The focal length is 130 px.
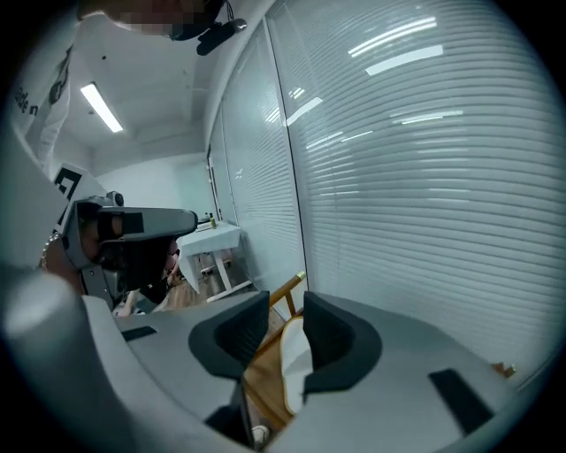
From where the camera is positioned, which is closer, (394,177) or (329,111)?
(394,177)

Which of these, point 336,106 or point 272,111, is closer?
point 336,106

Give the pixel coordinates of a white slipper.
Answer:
[294, 364]

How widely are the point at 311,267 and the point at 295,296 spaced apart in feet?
1.117

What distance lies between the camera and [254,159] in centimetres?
80.5

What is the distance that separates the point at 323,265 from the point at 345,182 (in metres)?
0.356

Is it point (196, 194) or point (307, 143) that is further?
point (196, 194)

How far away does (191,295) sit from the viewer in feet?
4.916

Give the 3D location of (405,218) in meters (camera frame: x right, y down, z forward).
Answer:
(0.299, -0.023, 0.267)

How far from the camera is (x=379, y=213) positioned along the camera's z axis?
0.321 metres

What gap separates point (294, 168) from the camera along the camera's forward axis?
528 millimetres

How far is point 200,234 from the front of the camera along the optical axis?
134.7 cm

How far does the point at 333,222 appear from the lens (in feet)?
1.509

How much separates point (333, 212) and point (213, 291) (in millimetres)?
1819

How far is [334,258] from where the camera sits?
1.633 feet

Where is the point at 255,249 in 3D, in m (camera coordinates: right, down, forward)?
(-0.277, 0.211, 1.219)

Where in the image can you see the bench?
(264,382)

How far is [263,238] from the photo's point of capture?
0.986 meters

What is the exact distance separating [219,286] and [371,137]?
2.082 metres
